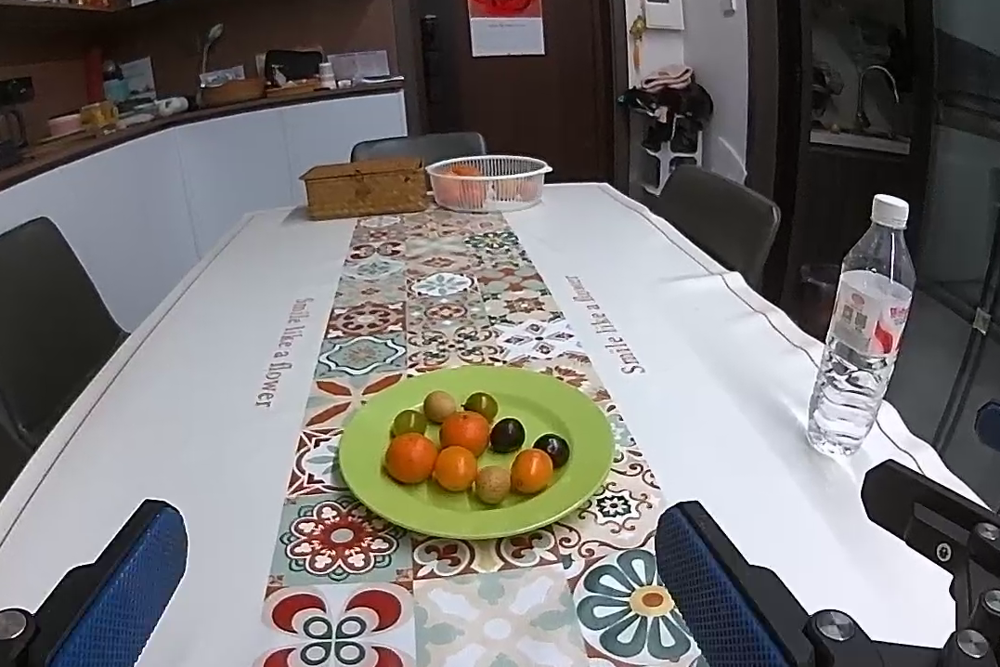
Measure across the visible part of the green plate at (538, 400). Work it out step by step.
True span ≈ 21.4 cm
Edge pixels: (339, 452), (613, 452)
Span in the image = 613 - 339 = 274 px
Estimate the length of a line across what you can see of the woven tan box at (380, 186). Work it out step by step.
True span ≈ 24.7 cm
Edge pixels: (308, 193), (425, 182)
Span in the image = sqrt((425 - 308)^2 + (193 - 182)^2) = 118 px
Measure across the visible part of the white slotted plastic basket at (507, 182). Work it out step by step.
True span ≈ 23.0 cm
Edge pixels: (431, 185), (544, 181)
Span in the image = sqrt((544 - 431)^2 + (185 - 181)^2) = 113 px
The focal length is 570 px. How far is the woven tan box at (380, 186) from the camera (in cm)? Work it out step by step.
Distance = focal length * true span / span in the image = 570 * 24.7 / 118 = 119.3 cm
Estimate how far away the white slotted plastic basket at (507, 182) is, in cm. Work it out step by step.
Distance = focal length * true span / span in the image = 570 * 23.0 / 113 = 116.0 cm
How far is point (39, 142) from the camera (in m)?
1.548
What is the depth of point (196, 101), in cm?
211.0
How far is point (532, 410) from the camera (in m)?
0.498
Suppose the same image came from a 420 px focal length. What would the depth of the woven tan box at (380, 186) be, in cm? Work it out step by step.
Distance = focal length * true span / span in the image = 420 * 24.7 / 118 = 87.9 cm
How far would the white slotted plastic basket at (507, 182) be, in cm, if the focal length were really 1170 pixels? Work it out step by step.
Distance = focal length * true span / span in the image = 1170 * 23.0 / 113 = 238.1 cm
